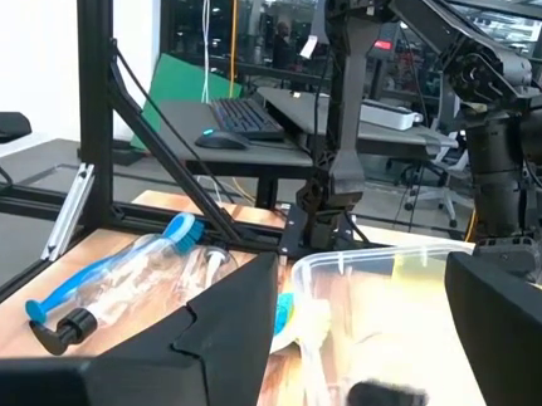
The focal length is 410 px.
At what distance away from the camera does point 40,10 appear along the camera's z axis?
288.5 centimetres

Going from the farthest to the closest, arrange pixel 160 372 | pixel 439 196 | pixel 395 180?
pixel 395 180 → pixel 439 196 → pixel 160 372

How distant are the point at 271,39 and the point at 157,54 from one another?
89.8 centimetres

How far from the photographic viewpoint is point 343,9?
1.758 ft

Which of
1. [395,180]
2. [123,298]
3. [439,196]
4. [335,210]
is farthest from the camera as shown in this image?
[395,180]

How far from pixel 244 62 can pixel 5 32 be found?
1.548m

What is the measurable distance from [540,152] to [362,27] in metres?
0.307

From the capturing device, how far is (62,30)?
120.78 inches

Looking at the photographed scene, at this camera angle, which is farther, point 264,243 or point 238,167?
point 238,167

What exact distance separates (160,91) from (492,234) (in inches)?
126.60

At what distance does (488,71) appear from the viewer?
0.363 m

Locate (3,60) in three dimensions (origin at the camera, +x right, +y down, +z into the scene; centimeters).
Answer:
(-165.6, -89.1, 278.7)

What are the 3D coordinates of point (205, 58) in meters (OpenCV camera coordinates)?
(-0.507, -1.151, 3.333)

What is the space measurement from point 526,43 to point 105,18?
3.636 meters

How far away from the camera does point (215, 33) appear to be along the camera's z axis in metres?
3.330

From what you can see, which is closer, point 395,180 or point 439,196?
point 439,196

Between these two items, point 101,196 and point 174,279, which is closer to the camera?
point 174,279

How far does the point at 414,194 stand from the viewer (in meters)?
3.448

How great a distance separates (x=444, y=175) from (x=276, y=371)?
3.427m

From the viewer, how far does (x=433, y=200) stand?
334.0 centimetres

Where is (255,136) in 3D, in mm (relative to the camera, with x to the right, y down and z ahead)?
(-36, -176, 1094)

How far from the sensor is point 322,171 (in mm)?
620

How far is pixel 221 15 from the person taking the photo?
3276mm
